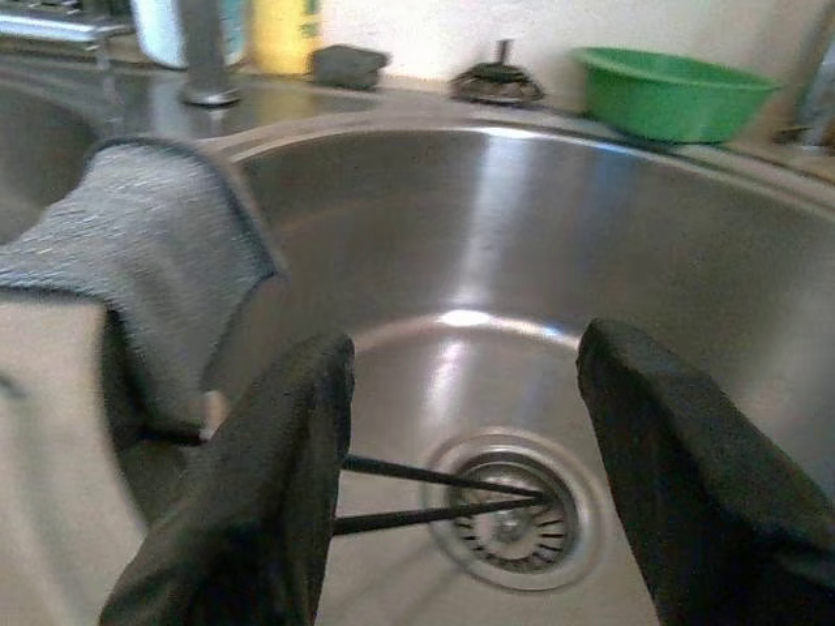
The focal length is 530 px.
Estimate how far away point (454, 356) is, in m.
0.417
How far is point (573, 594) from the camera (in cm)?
32.6
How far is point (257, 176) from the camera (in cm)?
28.1
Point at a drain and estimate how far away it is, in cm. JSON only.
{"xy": [535, 548], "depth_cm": 34.9}
